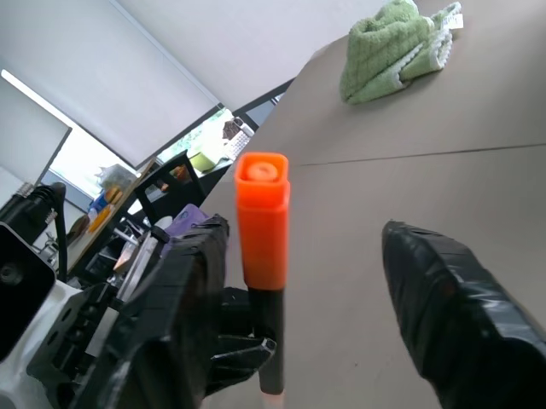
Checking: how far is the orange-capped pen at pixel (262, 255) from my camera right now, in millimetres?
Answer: 91 mm
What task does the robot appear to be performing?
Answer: Manipulating an upright object with a gripper.
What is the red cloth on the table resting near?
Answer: The cloth is green, near the table's edge.
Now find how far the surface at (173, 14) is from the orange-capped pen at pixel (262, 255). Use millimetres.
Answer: 1190 mm
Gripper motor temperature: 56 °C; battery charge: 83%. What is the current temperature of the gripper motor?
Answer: The gripper motor temperature is 56 °C.
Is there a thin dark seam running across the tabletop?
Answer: Yes, a thin dark seam runs across the tabletop.
